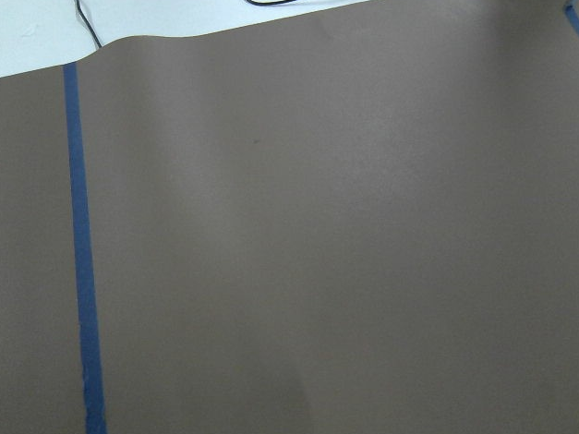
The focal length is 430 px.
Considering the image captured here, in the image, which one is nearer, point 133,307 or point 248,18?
point 133,307

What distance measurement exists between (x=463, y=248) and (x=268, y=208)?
0.121m

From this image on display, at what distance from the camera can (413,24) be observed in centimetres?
35.2

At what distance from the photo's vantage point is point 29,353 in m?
0.231

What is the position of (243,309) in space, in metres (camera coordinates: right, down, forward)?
(-0.026, 0.052, 0.241)

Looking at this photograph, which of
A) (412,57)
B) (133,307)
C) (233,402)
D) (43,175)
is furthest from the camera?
(412,57)

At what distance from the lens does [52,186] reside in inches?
11.06

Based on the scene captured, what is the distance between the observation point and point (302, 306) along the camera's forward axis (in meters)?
0.242

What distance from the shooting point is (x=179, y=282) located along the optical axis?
0.818ft

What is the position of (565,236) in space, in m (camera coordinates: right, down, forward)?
(0.168, 0.012, 0.260)

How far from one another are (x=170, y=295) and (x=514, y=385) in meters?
0.191

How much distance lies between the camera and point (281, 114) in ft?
1.013

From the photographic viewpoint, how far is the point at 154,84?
1.060 feet

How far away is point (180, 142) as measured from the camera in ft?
0.975

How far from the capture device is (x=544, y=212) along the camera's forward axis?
269 millimetres

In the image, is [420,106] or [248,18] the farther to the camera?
[248,18]

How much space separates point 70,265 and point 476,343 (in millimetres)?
236

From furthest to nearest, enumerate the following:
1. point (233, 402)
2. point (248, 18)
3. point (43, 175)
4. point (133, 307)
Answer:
point (248, 18) → point (43, 175) → point (133, 307) → point (233, 402)

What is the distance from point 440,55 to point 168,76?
209 millimetres

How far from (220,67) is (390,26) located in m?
0.142

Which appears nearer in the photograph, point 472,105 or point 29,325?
point 29,325

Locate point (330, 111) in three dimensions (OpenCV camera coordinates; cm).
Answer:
(2.9, -7.6, 31.0)

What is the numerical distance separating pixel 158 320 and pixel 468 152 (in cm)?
22.5
